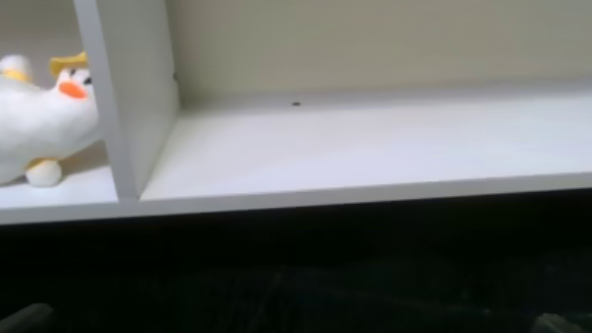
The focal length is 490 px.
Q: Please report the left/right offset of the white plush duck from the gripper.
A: left by 0.190 m
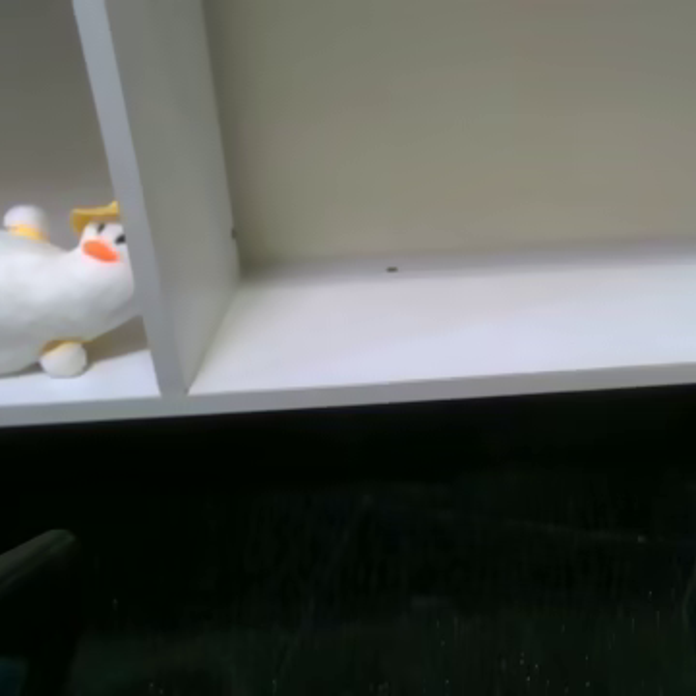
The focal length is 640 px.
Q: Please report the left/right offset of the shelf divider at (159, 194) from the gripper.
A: left by 0.110 m
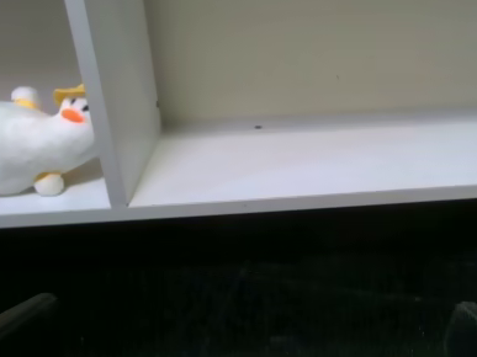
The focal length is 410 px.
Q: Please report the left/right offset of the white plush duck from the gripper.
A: left by 0.191 m
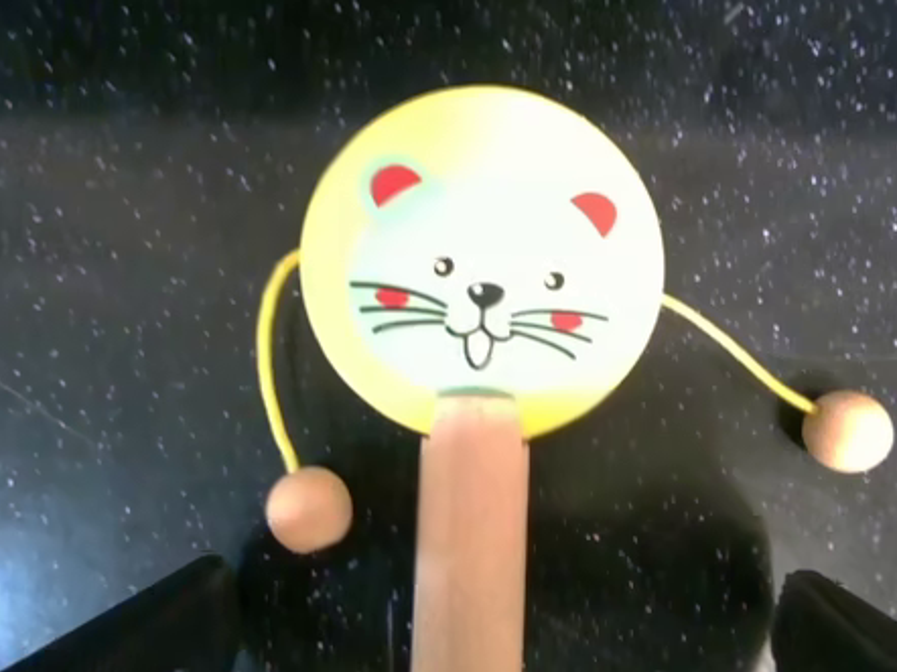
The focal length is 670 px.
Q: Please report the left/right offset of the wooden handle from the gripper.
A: left by 0.005 m
